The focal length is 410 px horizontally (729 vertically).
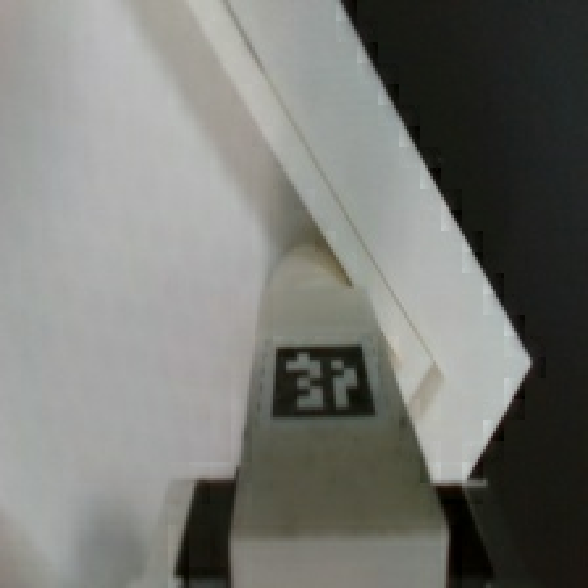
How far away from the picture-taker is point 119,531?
0.516ft

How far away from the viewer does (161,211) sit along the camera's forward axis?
139 millimetres

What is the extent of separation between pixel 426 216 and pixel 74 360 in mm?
121

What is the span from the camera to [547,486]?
0.17 metres

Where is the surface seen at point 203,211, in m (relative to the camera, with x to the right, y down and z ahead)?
(-0.032, -0.015, 0.140)

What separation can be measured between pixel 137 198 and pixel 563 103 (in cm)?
14.8

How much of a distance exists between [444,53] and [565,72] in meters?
0.04

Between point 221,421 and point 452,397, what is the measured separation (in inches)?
3.17

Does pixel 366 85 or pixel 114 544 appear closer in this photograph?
pixel 366 85

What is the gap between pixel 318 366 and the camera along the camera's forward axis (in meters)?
0.09

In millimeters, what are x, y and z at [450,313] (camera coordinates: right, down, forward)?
(46, 4, 127)

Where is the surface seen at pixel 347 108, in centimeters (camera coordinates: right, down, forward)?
(1.4, -2.8, 11.5)

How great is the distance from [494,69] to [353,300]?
0.07 m

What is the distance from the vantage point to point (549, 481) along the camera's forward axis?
0.17 m

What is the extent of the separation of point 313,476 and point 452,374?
8.0 cm

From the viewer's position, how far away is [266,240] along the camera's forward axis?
0.472 ft

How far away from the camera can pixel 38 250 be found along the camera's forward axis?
0.14 meters

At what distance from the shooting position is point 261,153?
0.456 feet

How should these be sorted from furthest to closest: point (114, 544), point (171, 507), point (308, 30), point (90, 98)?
1. point (114, 544)
2. point (90, 98)
3. point (308, 30)
4. point (171, 507)

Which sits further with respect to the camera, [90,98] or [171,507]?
[90,98]

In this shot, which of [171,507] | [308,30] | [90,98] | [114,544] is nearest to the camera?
[171,507]

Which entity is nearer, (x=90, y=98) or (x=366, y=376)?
(x=366, y=376)

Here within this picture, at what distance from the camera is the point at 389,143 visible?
0.384ft
